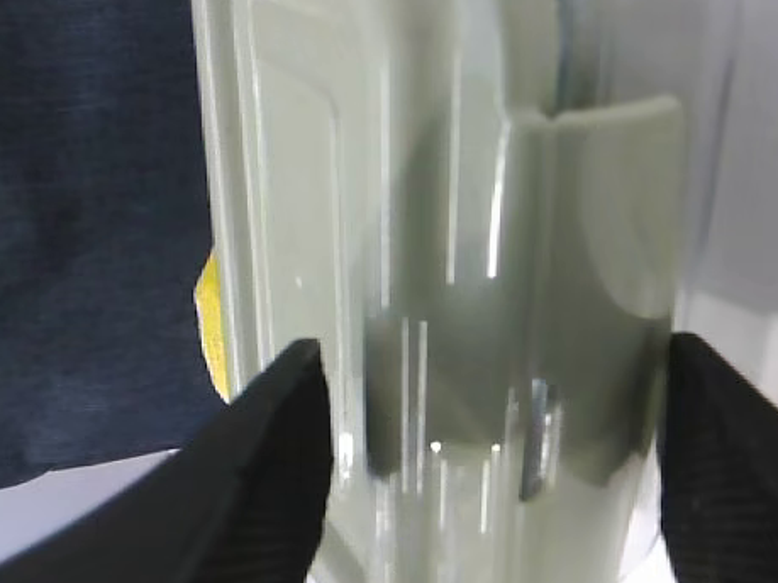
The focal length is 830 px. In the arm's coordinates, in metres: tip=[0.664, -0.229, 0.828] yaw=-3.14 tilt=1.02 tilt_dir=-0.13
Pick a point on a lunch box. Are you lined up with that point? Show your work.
Lunch box: at (460, 268)
Where the gripper would land if it went straight down: (487, 392)
Offset right in the picture ≈ 0.010 m (as if seen from straight overhead; perspective puts the point's pixel left of the landing spot)
Offset up in the picture ≈ 0.025 m
Picture right, in the arm's axes = (cos(yaw), sin(yaw)) = (cos(-3.14), sin(-3.14)) = (-1.000, -0.002)
Picture up, in the arm's axes = (-sin(yaw), cos(yaw)) = (0.002, -1.000)
Move = offset right × picture right + offset up × picture up = 0.010 × (-1.000, -0.002) + 0.025 × (0.002, -1.000) = (-0.010, -0.025) m
New position = tip + move = (0.664, -0.229) + (-0.010, -0.025) = (0.654, -0.254) m
Length of the move = √((-0.010)² + (-0.025)²) = 0.027 m
Lined up (within 0.02 m)? 0.027 ≥ 0.02, so no
